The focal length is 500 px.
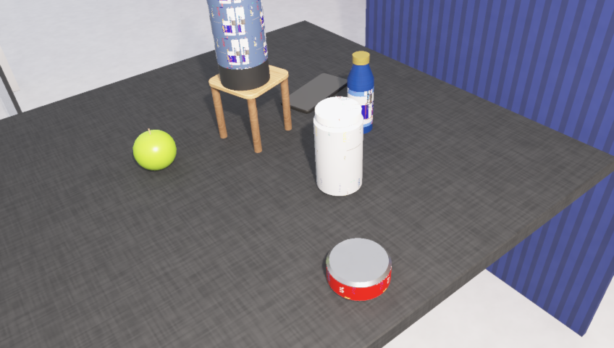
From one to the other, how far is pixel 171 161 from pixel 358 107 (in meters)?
0.351

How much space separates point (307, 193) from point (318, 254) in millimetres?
134

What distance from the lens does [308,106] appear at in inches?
40.00

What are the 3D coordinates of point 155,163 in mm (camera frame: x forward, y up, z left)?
(848, 18, 259)

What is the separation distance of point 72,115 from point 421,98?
2.426ft

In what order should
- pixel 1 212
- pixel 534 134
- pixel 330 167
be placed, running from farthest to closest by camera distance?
pixel 534 134 → pixel 1 212 → pixel 330 167

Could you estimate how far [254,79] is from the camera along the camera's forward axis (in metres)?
0.843

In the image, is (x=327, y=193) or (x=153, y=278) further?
(x=327, y=193)

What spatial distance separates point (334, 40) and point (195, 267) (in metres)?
0.798

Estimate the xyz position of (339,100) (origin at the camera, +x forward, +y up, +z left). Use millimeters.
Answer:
(754, 112, -50)

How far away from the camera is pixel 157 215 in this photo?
2.583 feet

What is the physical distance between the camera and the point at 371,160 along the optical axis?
87.3cm

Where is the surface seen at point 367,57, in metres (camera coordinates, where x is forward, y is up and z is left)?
(0.861, 0.201, -0.105)

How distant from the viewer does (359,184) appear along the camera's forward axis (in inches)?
31.52

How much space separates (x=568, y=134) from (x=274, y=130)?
0.709 metres

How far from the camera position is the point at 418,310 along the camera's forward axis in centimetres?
62.7

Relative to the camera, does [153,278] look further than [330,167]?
No

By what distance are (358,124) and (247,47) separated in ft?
0.750

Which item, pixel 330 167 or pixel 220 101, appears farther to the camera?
pixel 220 101

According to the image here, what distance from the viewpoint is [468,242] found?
706mm

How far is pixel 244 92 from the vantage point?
0.845 metres

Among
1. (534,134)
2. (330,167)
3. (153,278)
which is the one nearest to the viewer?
(153,278)

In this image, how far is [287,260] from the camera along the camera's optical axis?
69.7 cm
